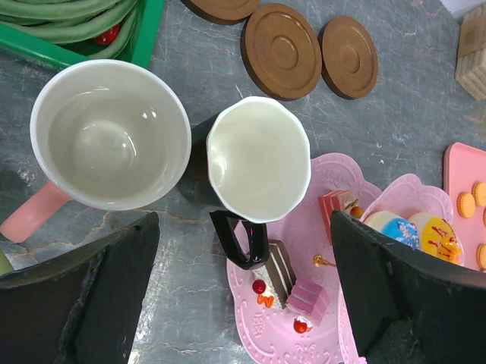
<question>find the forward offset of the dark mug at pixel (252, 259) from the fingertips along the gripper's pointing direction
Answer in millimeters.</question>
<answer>12 mm</answer>
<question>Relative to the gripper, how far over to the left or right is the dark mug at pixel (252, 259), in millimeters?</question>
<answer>5 mm to the right</answer>
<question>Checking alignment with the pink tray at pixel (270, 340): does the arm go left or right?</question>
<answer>right</answer>
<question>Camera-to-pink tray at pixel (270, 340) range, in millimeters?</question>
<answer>315 mm</answer>
